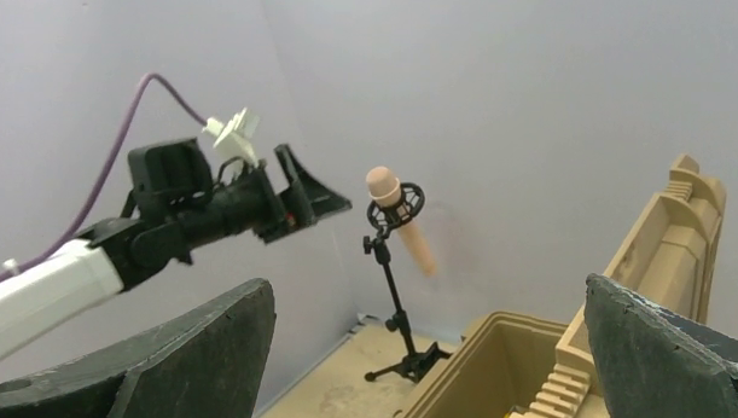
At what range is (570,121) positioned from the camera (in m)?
0.656

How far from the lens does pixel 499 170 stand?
767 millimetres

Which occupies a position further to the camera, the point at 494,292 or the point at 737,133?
the point at 494,292

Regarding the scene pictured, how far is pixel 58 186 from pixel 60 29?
0.216 meters

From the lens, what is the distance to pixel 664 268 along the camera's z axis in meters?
0.352

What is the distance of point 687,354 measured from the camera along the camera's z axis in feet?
0.293

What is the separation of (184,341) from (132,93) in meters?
0.832

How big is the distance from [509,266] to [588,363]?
59.1cm

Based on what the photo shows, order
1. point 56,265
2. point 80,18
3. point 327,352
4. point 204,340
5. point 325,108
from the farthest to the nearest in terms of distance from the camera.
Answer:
1. point 327,352
2. point 325,108
3. point 80,18
4. point 56,265
5. point 204,340

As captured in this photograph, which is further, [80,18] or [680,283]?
[80,18]

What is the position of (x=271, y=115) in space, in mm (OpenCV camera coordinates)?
(-179, -174, 1012)

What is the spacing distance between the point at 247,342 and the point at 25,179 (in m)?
0.760

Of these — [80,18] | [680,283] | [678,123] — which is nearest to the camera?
[680,283]

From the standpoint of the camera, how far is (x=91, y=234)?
21.06 inches

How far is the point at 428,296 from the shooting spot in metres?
1.004

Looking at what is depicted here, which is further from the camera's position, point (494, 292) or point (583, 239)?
point (494, 292)

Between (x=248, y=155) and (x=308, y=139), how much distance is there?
399 mm

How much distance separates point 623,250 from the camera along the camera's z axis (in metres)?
0.335

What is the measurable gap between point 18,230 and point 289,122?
1.538 ft

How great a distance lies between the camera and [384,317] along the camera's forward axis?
1139mm

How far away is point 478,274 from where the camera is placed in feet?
2.927

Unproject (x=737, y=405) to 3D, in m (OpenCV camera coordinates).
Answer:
(0.057, 0.030, 0.074)

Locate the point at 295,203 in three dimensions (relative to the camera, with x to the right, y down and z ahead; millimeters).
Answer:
(-84, -6, 627)
